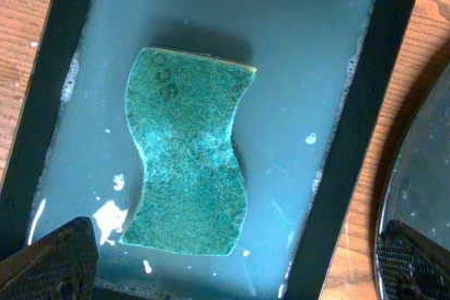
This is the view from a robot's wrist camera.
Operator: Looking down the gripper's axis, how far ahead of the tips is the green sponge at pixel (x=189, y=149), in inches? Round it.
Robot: The green sponge at pixel (x=189, y=149): 4 inches.
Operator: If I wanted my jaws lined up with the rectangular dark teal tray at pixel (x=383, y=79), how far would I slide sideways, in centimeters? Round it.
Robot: Approximately 9 centimeters to the right.
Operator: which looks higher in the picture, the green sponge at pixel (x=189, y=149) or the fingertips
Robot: The green sponge at pixel (x=189, y=149) is higher in the picture.
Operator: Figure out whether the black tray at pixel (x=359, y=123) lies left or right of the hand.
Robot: For the black tray at pixel (x=359, y=123), it's right.
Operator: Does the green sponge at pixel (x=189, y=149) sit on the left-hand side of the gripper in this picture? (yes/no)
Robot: Yes
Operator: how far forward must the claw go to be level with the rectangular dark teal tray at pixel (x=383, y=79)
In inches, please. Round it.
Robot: Approx. 5 inches.
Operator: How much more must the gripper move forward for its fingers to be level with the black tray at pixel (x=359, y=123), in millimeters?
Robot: 133 millimeters more.
